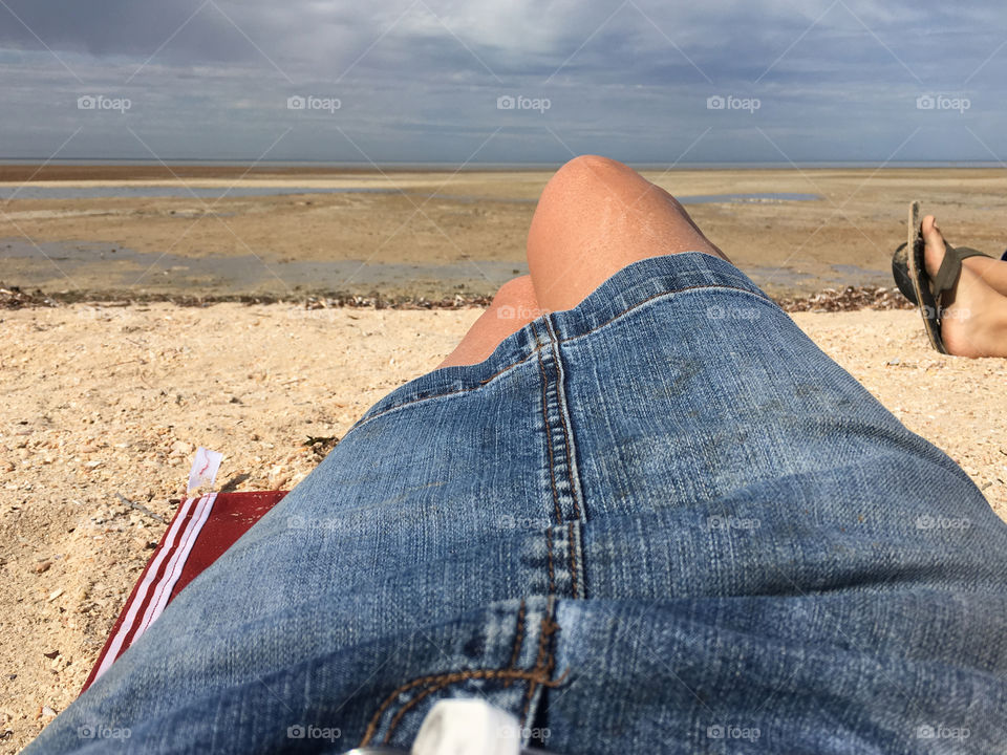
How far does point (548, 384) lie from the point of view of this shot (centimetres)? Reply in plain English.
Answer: Maybe 56.3 cm.
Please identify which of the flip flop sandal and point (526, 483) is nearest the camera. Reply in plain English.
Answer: It's point (526, 483).
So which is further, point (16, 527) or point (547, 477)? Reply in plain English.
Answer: That's point (16, 527).
